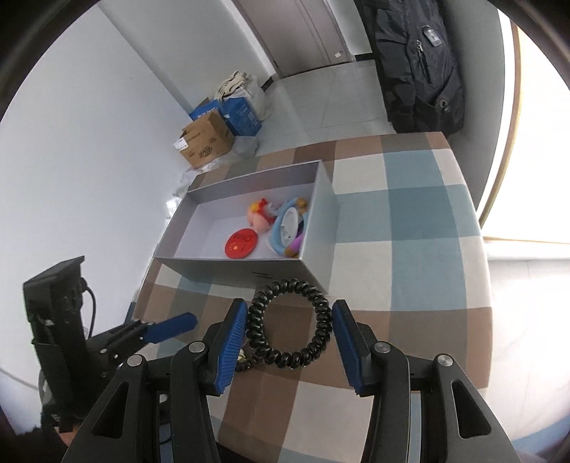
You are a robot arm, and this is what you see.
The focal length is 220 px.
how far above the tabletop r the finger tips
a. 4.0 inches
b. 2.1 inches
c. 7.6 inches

b

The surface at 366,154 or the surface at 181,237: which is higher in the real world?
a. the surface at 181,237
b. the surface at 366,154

a

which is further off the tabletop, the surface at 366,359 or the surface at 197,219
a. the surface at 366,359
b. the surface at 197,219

a

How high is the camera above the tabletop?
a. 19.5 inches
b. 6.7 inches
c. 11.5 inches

b

